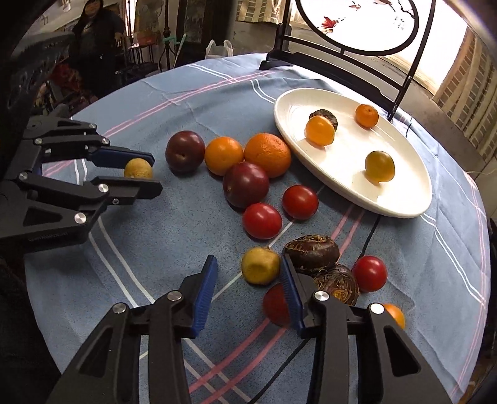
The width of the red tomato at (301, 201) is 0.031 m.
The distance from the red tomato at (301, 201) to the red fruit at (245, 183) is 0.047 m.
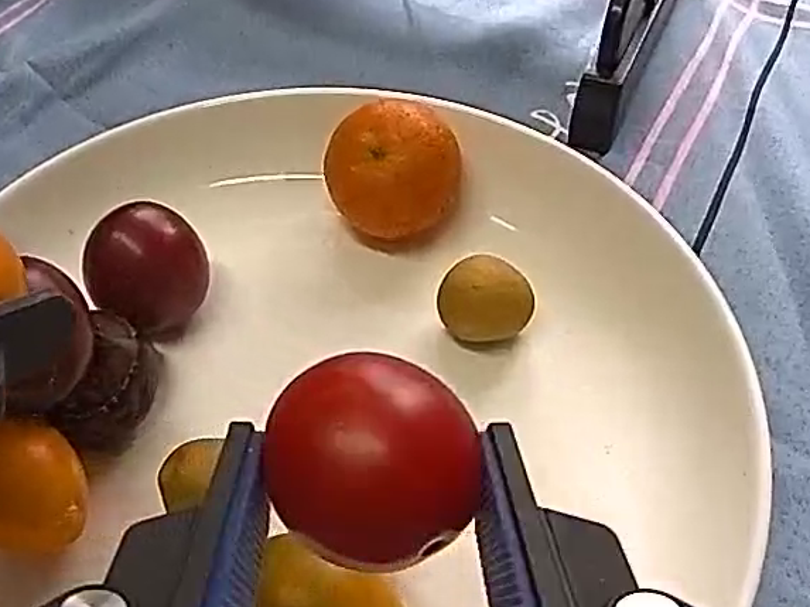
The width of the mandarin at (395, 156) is 0.044 m.
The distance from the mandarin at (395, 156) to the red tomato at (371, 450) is 0.165 m.
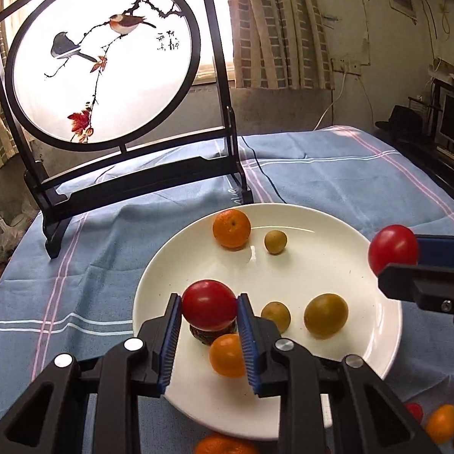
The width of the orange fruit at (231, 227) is 0.043 m.
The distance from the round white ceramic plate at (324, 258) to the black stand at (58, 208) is 0.434 m.
